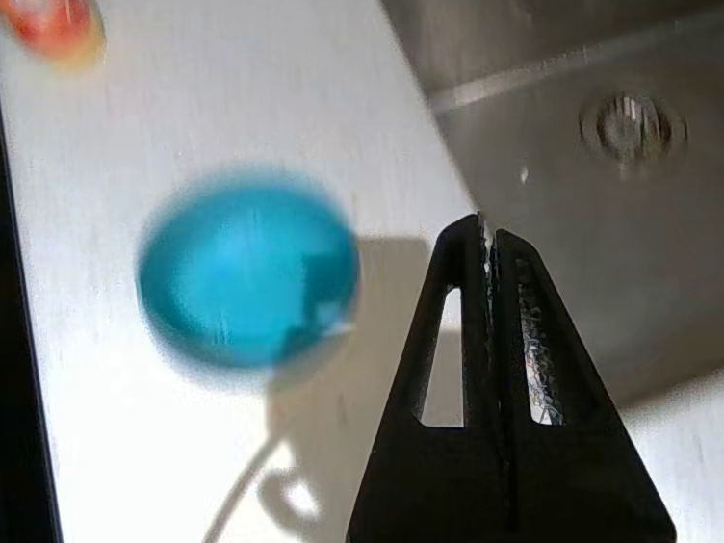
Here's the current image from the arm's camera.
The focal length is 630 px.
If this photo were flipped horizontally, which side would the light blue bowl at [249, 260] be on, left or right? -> Right.
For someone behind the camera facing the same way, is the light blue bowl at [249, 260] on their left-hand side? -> Yes.
